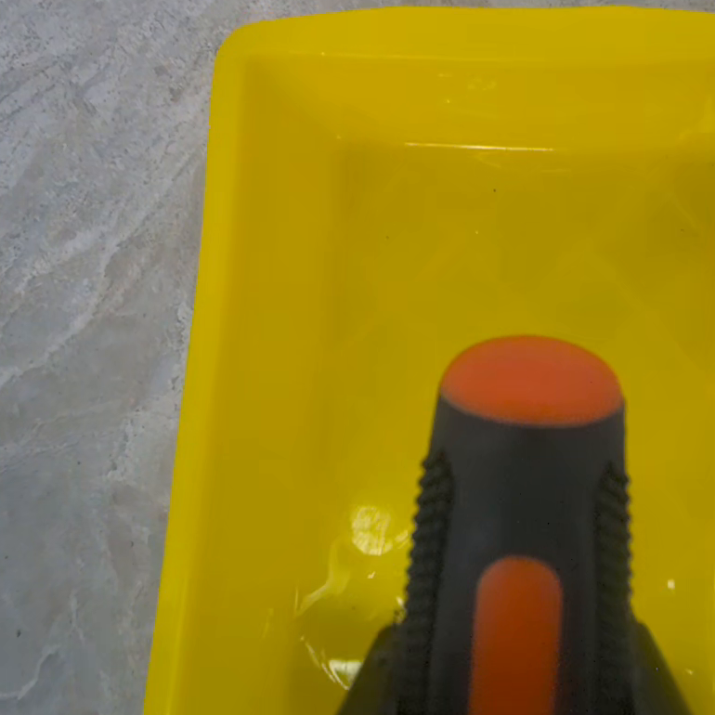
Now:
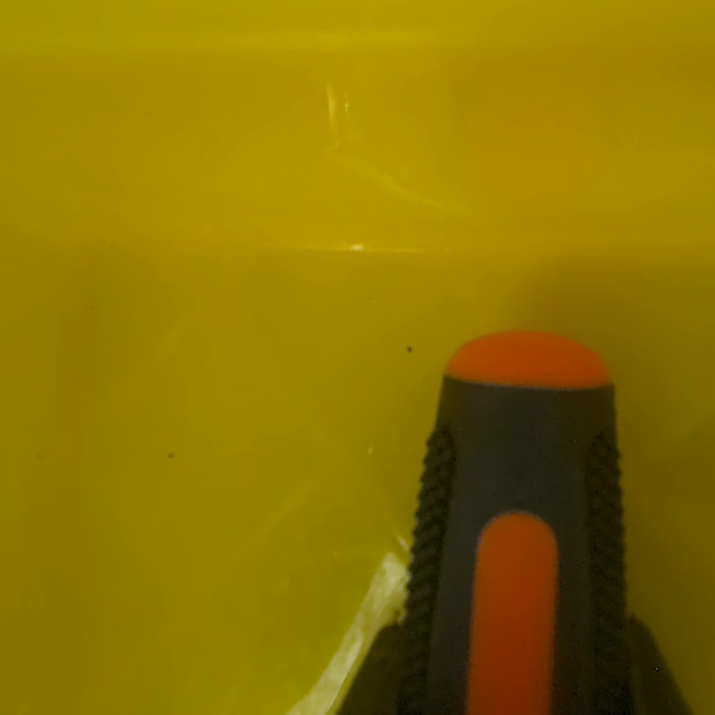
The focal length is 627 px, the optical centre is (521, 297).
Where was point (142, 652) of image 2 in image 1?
[373, 334]
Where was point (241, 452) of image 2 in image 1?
[419, 248]
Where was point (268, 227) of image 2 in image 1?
[434, 152]
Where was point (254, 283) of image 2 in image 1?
[427, 176]
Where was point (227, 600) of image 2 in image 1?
[411, 312]
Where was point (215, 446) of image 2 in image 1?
[408, 245]
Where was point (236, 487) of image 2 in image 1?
[416, 263]
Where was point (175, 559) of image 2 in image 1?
[389, 294]
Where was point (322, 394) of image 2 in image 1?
[454, 223]
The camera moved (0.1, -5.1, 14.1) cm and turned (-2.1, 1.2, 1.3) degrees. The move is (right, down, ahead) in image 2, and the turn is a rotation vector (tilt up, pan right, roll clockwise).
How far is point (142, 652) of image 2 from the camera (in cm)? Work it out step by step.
Same point in image 1: (373, 334)
Lens distortion: small, but non-square pixels can throw off triangulation
Estimated depth ≈ 10.7 cm
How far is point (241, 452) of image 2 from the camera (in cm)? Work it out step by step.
Same point in image 1: (419, 248)
Lens distortion: small, but non-square pixels can throw off triangulation
Estimated depth ≈ 10.6 cm
